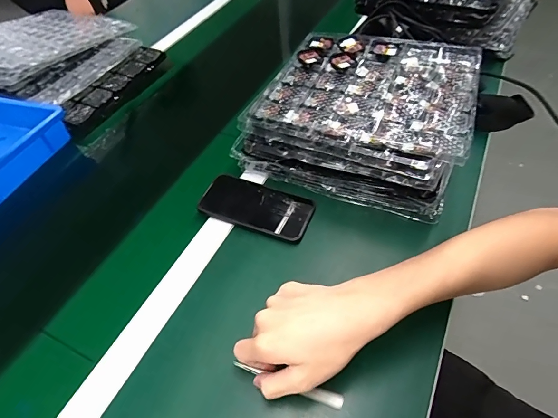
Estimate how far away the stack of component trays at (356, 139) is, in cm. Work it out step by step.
Opposite edges: (254, 99), (468, 156)
Actual size ≈ 34.9 cm
Size in pixels = √((468 - 254)² + (156 - 99)²) = 221 px
Focal length ≈ 360 px
Depth = focal length × actual size / size in pixels = 360 × 34.9 / 221 = 56.9 cm
